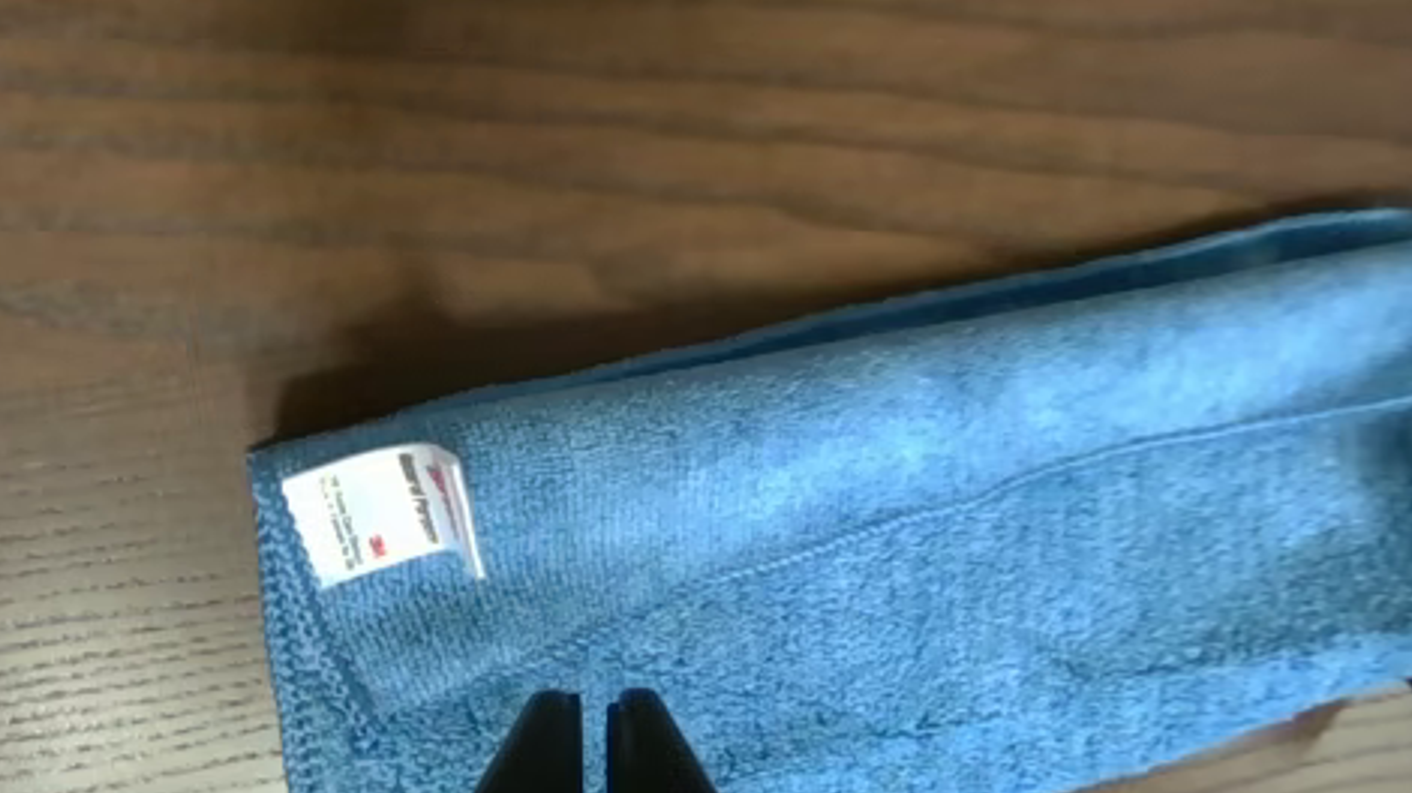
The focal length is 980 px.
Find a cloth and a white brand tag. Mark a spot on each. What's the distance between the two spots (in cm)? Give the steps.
Cloth: at (986, 536), depth ≈ 22.3 cm
White brand tag: at (380, 506), depth ≈ 16.2 cm
Gap across the image ≈ 12.7 cm
Depth gap = 22.3 − 16.2 = 6.1 cm
Straight-line distance = √(gap across the image² + depth gap²) = √(12.7² + 6.1²) = 14.1 cm
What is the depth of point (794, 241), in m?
0.212
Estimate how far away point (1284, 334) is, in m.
0.222
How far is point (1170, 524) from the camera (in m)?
0.239
